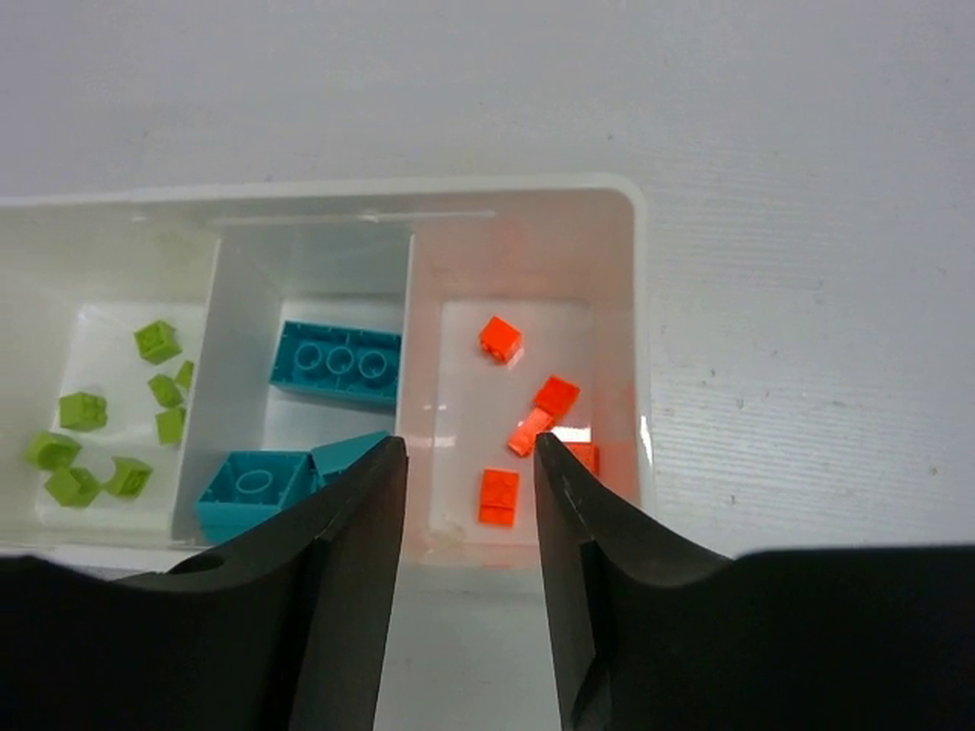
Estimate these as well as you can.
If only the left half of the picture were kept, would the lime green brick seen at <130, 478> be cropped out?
no
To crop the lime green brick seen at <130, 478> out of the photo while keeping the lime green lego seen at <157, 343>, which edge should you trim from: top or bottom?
bottom
